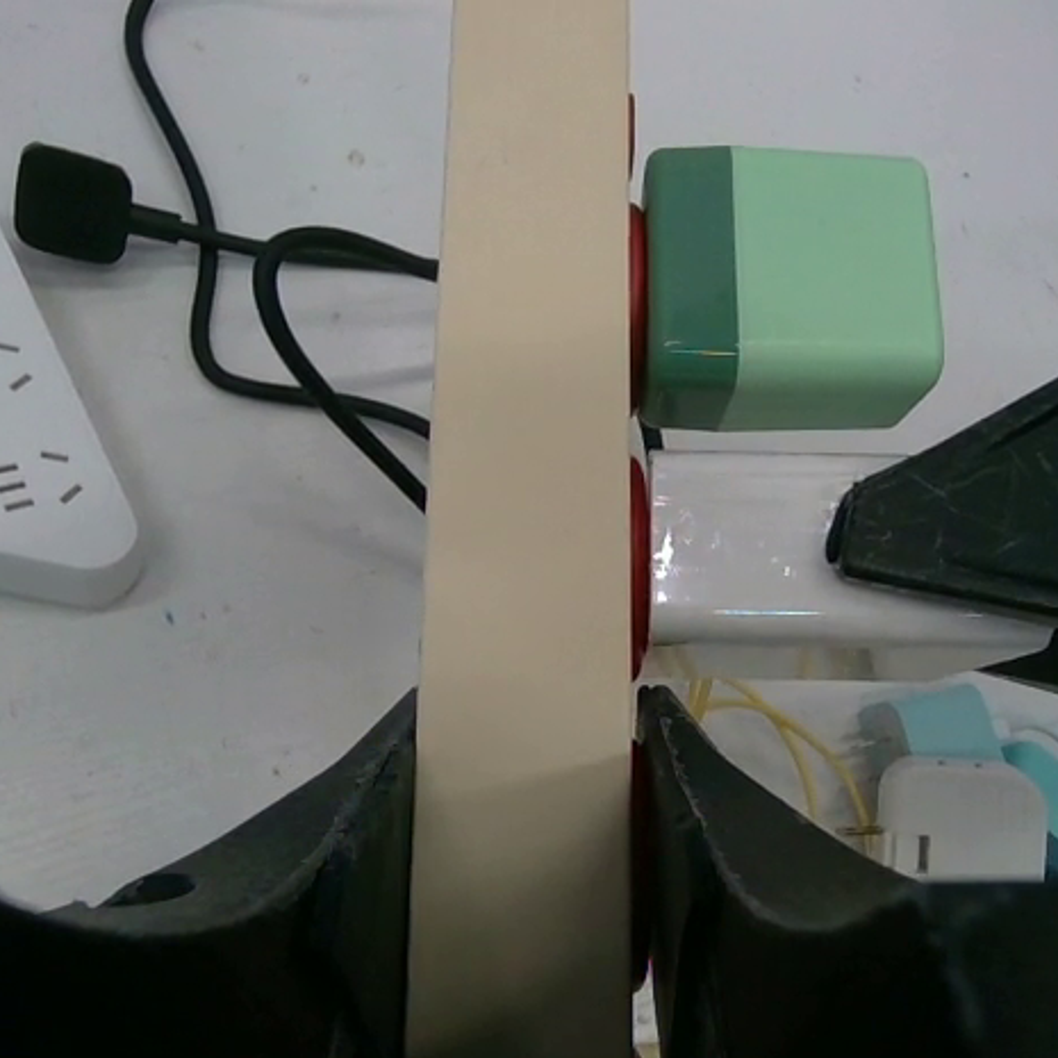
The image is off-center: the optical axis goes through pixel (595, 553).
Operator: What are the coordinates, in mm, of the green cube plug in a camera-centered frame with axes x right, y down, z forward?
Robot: (29, -44, 132)
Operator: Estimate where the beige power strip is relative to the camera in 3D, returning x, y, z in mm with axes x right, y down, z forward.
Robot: (-9, 47, 108)
